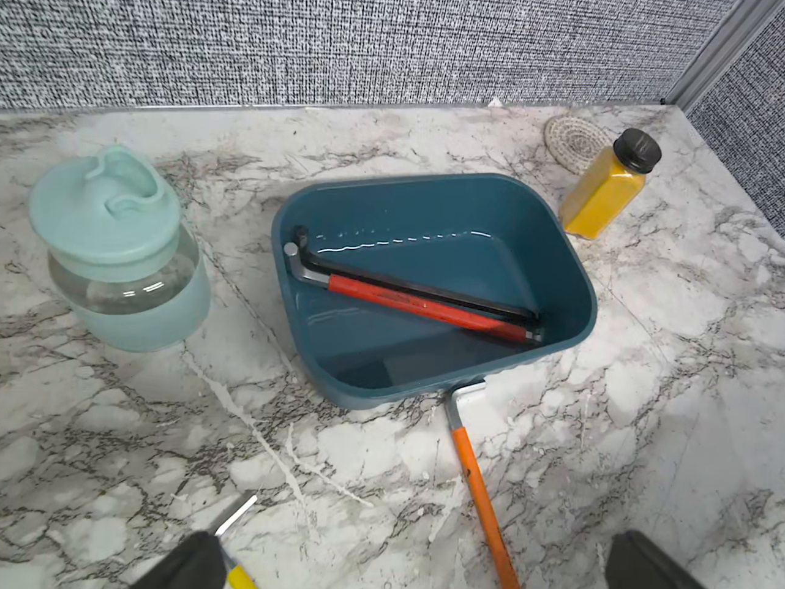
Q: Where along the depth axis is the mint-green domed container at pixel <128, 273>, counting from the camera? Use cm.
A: approx. 21.9 centimetres
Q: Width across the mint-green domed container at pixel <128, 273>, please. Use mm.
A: approx. 75 millimetres
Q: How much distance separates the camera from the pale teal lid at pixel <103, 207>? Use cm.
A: approx. 20.7 centimetres
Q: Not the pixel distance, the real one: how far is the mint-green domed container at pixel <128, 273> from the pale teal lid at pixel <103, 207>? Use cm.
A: approx. 3.3 centimetres
